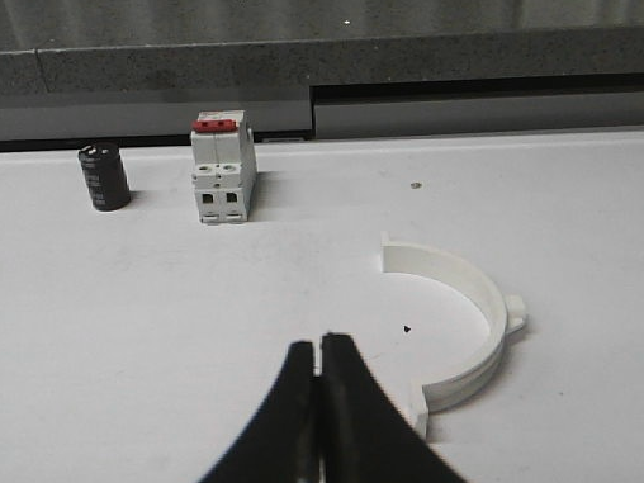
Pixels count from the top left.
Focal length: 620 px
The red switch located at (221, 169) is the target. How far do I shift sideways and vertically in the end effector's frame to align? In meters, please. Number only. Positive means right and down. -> -0.073, 0.055
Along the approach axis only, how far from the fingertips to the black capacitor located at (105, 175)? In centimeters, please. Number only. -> 35.6
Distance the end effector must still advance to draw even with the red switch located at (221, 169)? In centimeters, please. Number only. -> 33.4
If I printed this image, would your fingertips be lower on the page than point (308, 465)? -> no
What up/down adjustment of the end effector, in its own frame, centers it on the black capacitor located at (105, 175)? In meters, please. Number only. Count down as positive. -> 0.067
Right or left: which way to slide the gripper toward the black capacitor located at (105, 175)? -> left
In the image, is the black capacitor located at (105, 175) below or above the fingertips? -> above
